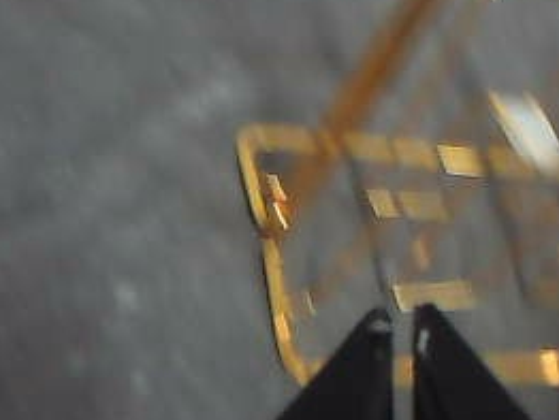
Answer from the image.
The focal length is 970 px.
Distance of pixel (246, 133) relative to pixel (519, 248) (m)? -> 0.152 metres
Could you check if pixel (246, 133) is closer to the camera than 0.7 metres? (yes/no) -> Yes
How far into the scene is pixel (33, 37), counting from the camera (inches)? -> 17.8 inches
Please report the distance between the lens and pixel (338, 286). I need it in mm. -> 432 millimetres
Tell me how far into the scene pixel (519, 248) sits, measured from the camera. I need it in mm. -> 492 millimetres
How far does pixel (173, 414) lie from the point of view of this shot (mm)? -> 370 millimetres
